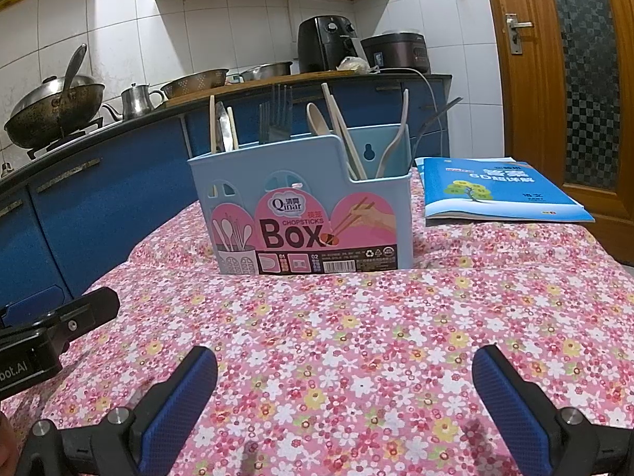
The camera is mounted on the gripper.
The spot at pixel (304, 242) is 2.6 cm above the table.
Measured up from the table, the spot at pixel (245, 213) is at 5.4 cm.
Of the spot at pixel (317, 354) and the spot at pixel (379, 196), the spot at pixel (379, 196) is higher.
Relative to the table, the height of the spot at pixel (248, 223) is 4.5 cm.
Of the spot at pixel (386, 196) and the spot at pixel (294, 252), the spot at pixel (294, 252) is lower.
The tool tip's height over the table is 4.1 cm.
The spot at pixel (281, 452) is 0.0 cm above the table.
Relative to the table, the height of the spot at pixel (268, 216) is 5.1 cm.
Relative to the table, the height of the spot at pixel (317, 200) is 6.0 cm.
